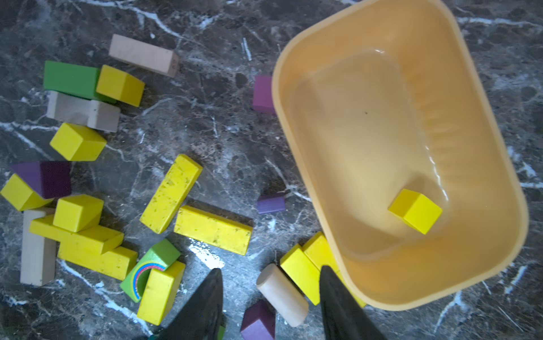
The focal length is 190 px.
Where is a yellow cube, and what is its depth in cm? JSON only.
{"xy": [411, 207], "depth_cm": 19.5}
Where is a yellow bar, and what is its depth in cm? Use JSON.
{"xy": [185, 170], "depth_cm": 22.5}
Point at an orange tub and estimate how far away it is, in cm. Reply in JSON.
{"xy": [381, 105], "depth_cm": 22.0}
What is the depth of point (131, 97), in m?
0.223
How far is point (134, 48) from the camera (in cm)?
22.2
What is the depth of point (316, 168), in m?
0.226
